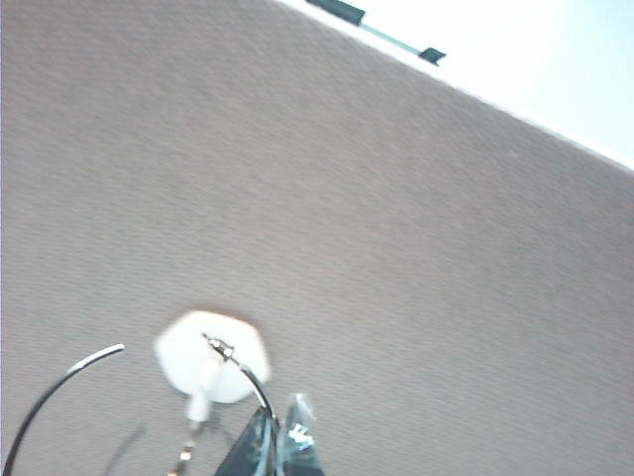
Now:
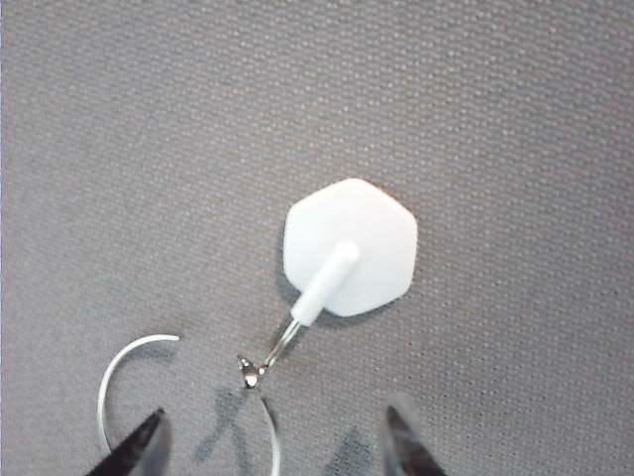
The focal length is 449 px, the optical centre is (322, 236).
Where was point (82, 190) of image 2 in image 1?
out of view
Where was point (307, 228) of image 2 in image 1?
[172, 353]
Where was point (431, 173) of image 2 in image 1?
[250, 292]
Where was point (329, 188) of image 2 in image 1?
[176, 323]
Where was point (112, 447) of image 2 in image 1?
on the gripper
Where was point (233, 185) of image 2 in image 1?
[105, 333]
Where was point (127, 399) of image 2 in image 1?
out of view
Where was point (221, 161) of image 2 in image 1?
[87, 319]
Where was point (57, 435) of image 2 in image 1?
out of view
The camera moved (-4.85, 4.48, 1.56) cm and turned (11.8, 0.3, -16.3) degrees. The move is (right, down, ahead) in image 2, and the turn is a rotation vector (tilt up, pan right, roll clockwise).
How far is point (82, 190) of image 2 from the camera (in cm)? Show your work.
In image 1: out of view, so can't triangulate
Depth ~ 10.7 cm
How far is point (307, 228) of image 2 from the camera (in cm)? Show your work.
In image 1: (172, 353)
Lens distortion: small
Without the rotation = (172, 353) rotated by (-11.8, -0.3, 16.3) degrees = (117, 405)
Disparity in x = 117 - 307 = -190 px
Pixels from centre = 117 - 322 = -205 px
Depth = (focal length * move right - pixels from centre * move ahead) / disparity = (449 * (-4.85) - (-205) * 1.56) / (-190) = (-2177.65 - (-319.8)) / (-190) = -1857.85 / (-190) = 9.8 cm
